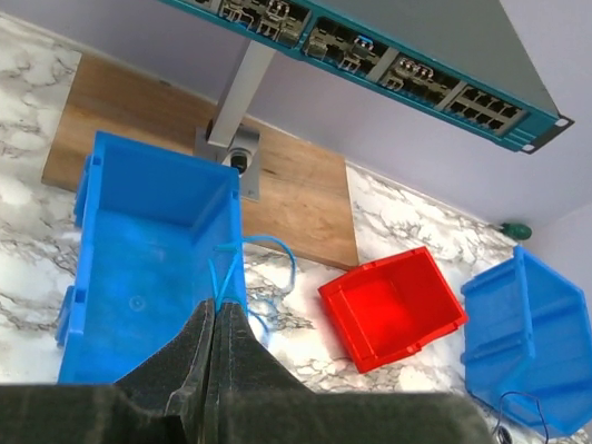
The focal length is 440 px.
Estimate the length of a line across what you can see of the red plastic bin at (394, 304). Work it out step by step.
True span: about 12.1 cm
Edges: (368, 262), (416, 351)
Apparent span = sqrt((416 - 368)^2 + (351 - 262)^2) = 101 px
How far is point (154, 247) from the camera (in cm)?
50.8
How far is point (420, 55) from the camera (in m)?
0.318
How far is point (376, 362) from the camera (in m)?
0.526
